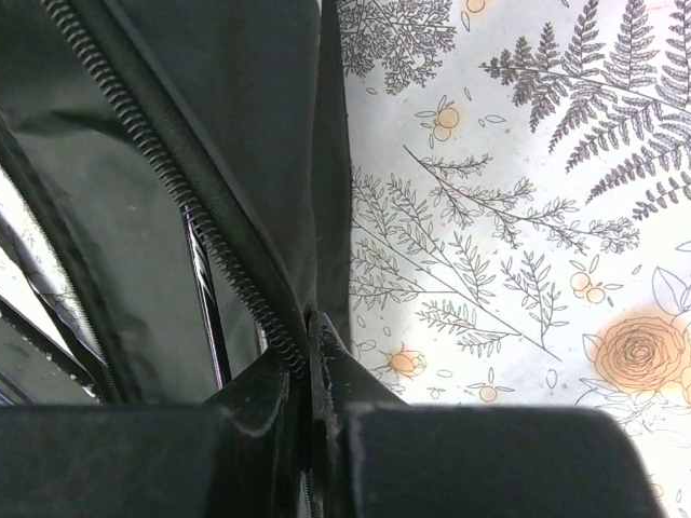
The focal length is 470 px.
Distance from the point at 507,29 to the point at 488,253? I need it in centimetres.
11cm.

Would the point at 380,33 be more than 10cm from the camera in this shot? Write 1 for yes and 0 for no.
1

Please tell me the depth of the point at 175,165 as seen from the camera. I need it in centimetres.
10cm.

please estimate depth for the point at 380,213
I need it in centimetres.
25cm.

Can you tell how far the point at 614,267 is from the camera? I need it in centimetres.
24cm.

